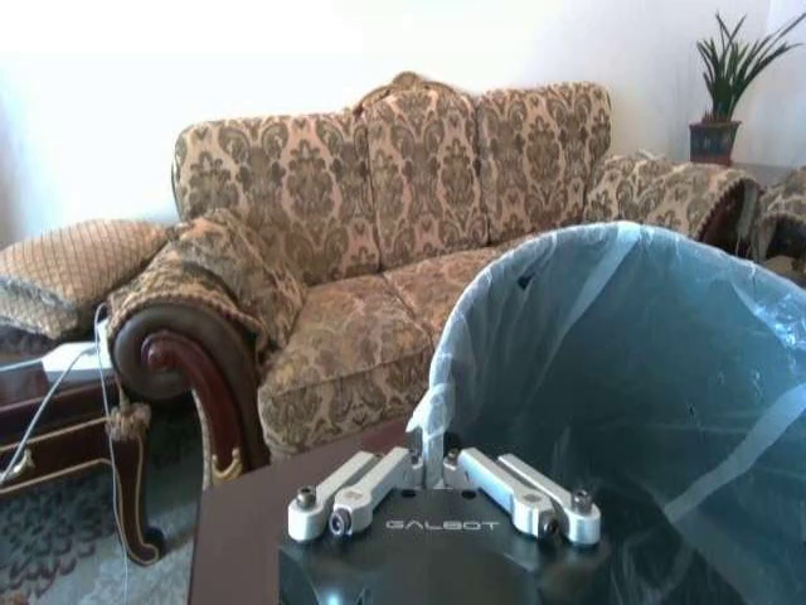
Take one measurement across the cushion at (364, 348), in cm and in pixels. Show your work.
True size ≈ 50.8 cm
Opposite edges: (261, 385), (422, 328)
Apparent size = √((422 − 261)² + (385 − 328)²) = 171 px
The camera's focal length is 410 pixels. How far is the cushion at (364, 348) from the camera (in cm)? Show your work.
Distance = focal length × true size ÷ apparent size = 410 × 50.8 ÷ 171 = 121.8 cm
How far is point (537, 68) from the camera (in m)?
2.270
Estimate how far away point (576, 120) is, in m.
2.040
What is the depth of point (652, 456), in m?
0.284
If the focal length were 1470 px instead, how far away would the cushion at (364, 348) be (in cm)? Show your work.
Distance = focal length × true size ÷ apparent size = 1470 × 50.8 ÷ 171 = 436.7 cm
